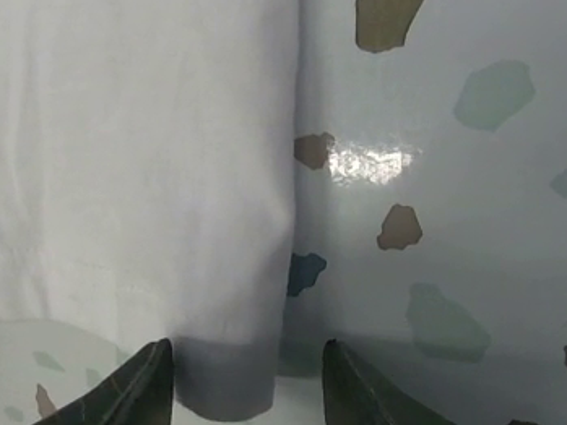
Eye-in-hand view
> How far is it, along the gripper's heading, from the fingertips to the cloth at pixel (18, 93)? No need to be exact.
6cm
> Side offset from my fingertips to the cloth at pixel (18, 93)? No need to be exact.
Left: 6cm
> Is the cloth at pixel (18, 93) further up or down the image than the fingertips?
Up
